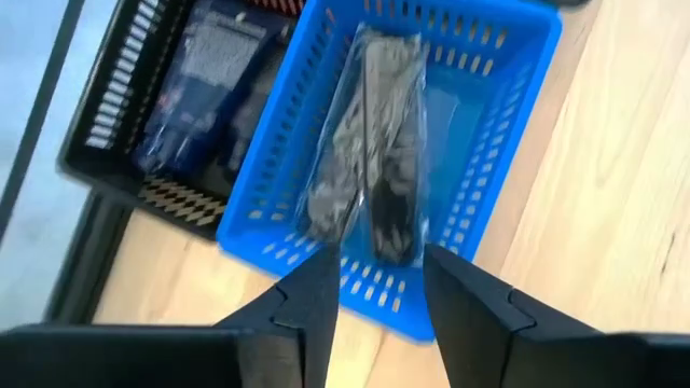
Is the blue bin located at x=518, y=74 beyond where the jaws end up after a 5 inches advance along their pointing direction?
No

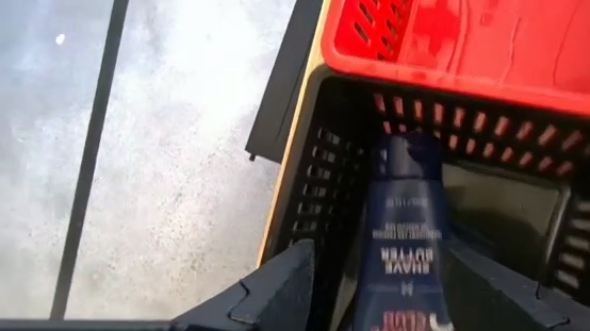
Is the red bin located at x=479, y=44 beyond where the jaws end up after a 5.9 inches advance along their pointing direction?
No

